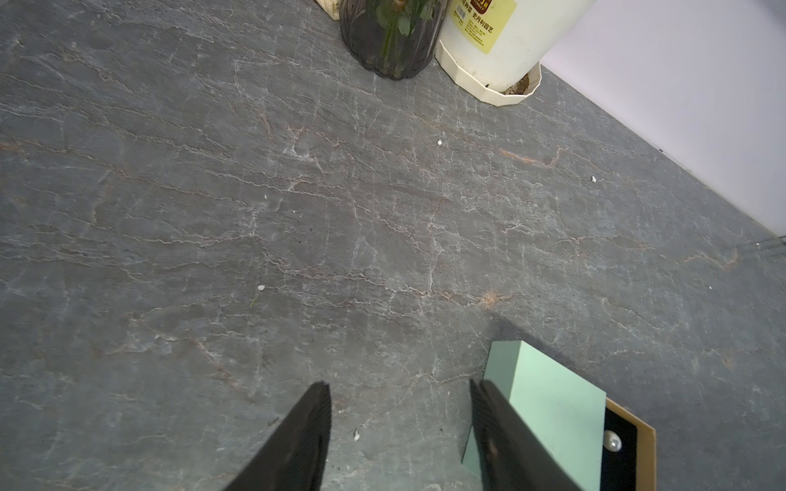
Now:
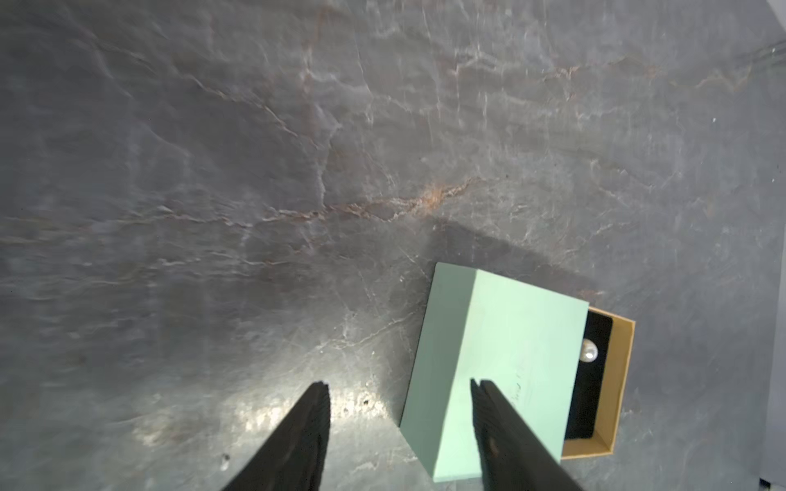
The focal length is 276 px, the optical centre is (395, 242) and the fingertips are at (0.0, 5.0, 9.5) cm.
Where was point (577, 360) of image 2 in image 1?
[601, 443]
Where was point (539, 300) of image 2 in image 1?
[565, 375]
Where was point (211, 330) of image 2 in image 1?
[367, 344]
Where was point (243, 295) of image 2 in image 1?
[385, 329]
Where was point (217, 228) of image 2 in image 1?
[380, 289]
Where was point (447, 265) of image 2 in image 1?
[499, 342]
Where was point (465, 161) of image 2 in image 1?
[511, 281]
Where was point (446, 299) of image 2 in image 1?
[500, 362]
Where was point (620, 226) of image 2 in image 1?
[636, 354]
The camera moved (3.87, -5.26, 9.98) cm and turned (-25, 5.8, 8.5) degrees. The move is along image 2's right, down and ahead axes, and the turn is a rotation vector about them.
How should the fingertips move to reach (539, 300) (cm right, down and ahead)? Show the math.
In image 1: (565, 375)
Lens distortion: small, but non-square pixels can throw off triangulation
Estimated depth ≈ 14.8 cm
Right of the camera ≈ 7.7 cm
Down from the camera ≈ 2.9 cm
From the fingertips = (right, down, depth) − fingertips = (7.7, 2.9, 14.8) − (0.0, 5.0, 9.5) = (7.7, -2.1, 5.3) cm
Would the fingertips close on that exact spot? no
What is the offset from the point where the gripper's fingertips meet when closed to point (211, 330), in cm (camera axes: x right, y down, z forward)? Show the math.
In image 1: (367, 344)
Lens distortion: small
Corrected for the turn = (367, 344) rotated by (25, -5.8, -8.5) degrees = (347, 225)
Shift in x = 347 − 211 = 136 px
Pixels from centre = 347 − 395 = -48 px
Depth = (focal length × move right − pixels from centre × move ahead) / shift = (276 × 3.87 − (-48) × 9.98) / 136 = (1068.12 − (-479.04)) / 136 = 1547.16 / 136 = 11.4 cm
Right of the camera ≈ -7.6 cm
Down from the camera ≈ 3.4 cm
From the fingertips = (right, down, depth) − fingertips = (-7.6, 3.4, 11.4) − (0.0, 5.0, 9.5) = (-7.6, -1.6, 1.9) cm
Would the fingertips close on that exact spot? no
